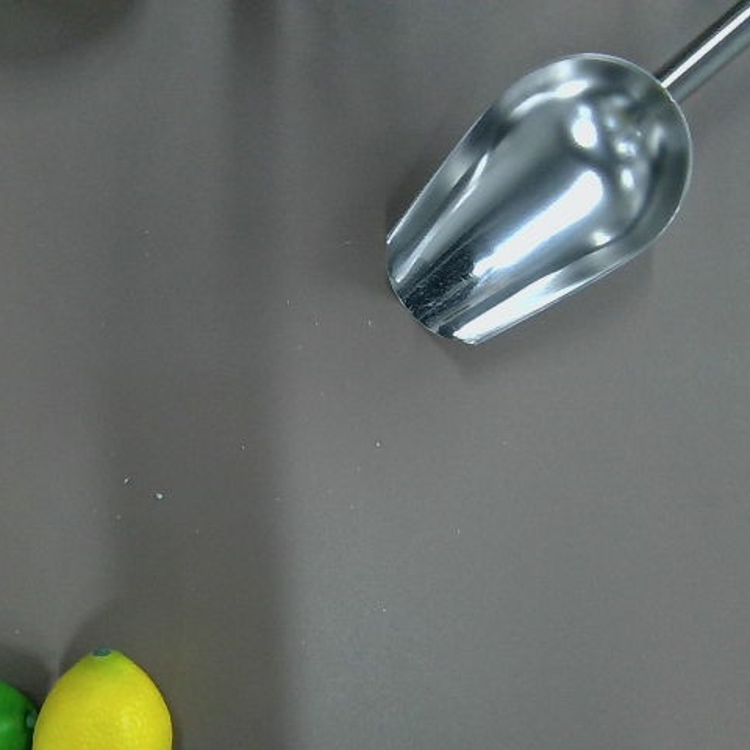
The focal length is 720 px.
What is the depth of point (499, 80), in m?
0.365
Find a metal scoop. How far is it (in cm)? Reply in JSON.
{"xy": [564, 180], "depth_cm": 34.1}
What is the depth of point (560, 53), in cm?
36.3
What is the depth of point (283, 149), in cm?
37.1
